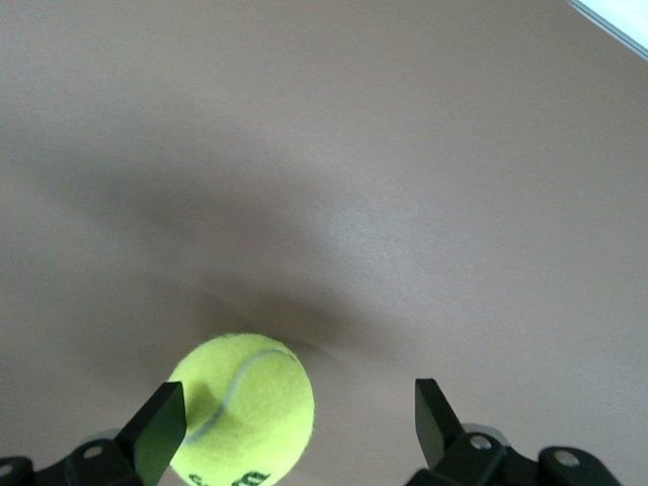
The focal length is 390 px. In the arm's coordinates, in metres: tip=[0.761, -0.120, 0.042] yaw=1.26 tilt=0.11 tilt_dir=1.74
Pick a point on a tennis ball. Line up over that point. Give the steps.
Tennis ball: at (246, 385)
Where the gripper would land: (300, 386)
Offset right in the picture ≈ -0.022 m
Offset up in the picture ≈ 0.006 m
Picture right, in the arm's axes = (cos(yaw), sin(yaw)) = (cos(1.26), sin(1.26)) = (0.306, 0.952)
Picture up, in the arm's axes = (-sin(yaw), cos(yaw)) = (-0.952, 0.306)
Move = offset right · picture right + offset up · picture up = -0.022 · (0.306, 0.952) + 0.006 · (-0.952, 0.306) = (-0.012, -0.019) m
New position = tip + move = (0.761, -0.120) + (-0.012, -0.019) = (0.749, -0.139) m
Length of the move = √((-0.012)² + (-0.019)²) = 0.022 m
Lined up to begin with (within 0.02 m)? 0.022 ≥ 0.02, so no
